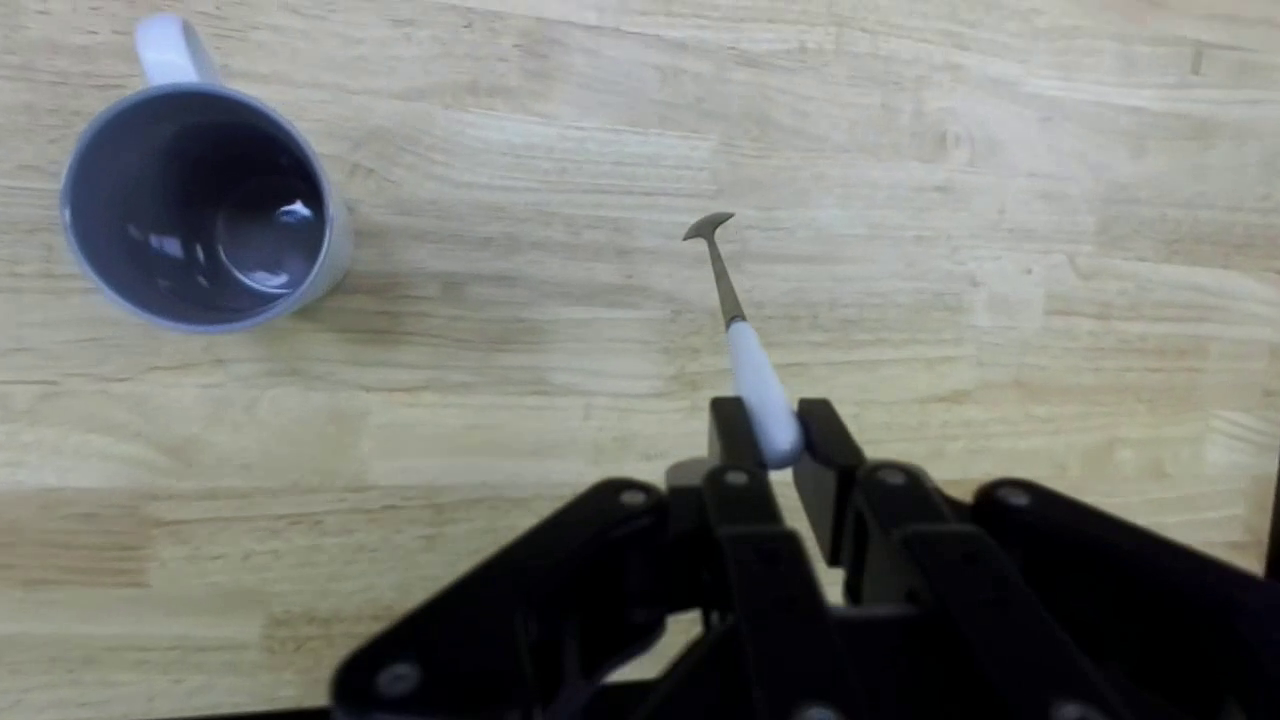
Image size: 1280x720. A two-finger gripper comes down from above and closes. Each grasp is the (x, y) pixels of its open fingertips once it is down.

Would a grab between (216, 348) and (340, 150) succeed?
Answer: Yes

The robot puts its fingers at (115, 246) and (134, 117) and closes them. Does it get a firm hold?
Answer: No

